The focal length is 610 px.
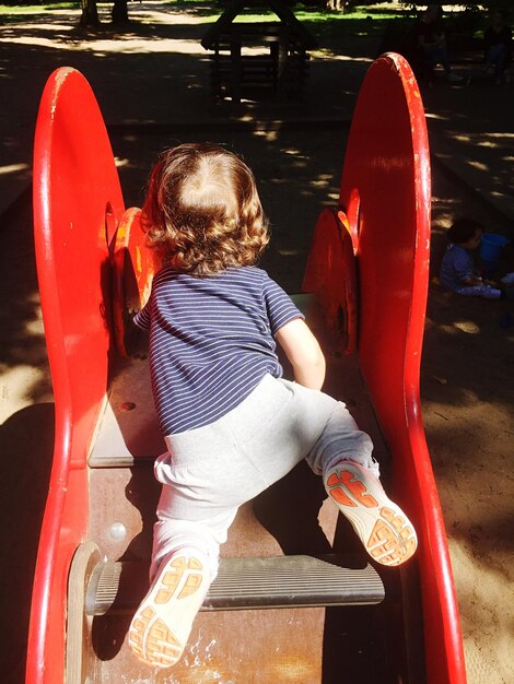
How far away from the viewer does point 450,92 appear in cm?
906

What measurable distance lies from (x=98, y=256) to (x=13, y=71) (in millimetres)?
9870

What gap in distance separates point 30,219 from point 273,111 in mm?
3845

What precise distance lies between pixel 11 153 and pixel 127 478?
17.3 feet

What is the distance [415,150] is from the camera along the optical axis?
1.64 meters

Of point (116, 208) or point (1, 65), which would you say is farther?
point (1, 65)

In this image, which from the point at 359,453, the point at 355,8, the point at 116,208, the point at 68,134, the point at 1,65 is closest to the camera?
the point at 359,453

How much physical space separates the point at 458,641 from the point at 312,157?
5.66m

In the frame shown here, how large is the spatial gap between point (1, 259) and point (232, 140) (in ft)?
11.2

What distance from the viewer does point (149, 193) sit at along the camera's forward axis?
1.69 meters

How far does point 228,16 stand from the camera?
7.11m

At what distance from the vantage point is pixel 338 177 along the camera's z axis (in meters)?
5.96

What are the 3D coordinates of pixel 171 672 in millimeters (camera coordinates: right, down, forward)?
(-256, 988, 1823)

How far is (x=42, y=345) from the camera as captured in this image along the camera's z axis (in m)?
3.48

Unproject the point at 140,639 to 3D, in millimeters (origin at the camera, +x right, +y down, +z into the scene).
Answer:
(-248, 636, 1302)

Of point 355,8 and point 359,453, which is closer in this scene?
point 359,453

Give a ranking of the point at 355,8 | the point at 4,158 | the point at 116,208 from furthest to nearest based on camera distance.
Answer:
the point at 355,8 > the point at 4,158 > the point at 116,208

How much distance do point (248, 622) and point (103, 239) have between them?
139 centimetres

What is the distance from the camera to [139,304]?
2.44 m

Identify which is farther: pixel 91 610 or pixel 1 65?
pixel 1 65

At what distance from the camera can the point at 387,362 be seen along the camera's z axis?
1.95 meters

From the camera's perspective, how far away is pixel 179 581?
4.57ft

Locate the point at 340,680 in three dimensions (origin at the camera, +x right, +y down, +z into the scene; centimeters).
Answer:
(24, 99, 178)
